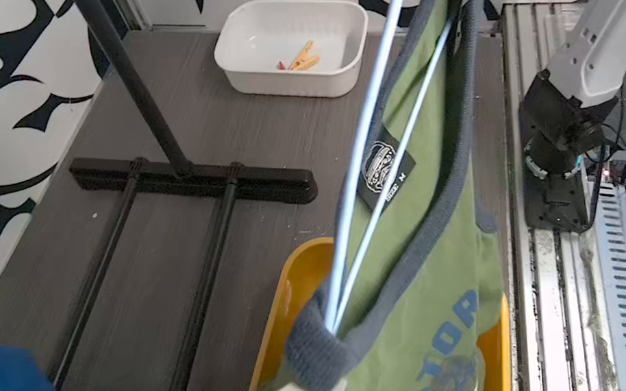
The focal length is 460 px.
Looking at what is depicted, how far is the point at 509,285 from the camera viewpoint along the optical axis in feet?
1.860

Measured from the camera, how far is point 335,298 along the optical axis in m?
0.146

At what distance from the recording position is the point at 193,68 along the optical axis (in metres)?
0.837

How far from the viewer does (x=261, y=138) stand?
731 mm

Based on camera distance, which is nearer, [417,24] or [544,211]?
[417,24]

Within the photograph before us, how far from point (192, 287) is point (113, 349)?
0.122m

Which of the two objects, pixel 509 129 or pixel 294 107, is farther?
pixel 294 107

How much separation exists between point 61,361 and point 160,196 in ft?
0.809

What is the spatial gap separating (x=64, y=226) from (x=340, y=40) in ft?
1.767

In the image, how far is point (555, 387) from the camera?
504 mm

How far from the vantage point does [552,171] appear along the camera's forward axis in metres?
0.614

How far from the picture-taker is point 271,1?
80.7cm

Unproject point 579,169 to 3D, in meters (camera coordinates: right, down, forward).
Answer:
(0.351, -0.033, 0.616)

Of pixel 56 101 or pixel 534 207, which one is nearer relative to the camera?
pixel 534 207

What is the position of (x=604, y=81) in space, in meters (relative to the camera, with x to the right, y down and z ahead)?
(0.309, -0.114, 0.496)

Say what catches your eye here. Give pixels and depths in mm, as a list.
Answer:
- white tray (294, 79): 730 mm

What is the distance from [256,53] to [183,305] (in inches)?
17.44

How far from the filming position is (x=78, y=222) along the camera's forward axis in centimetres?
69.6
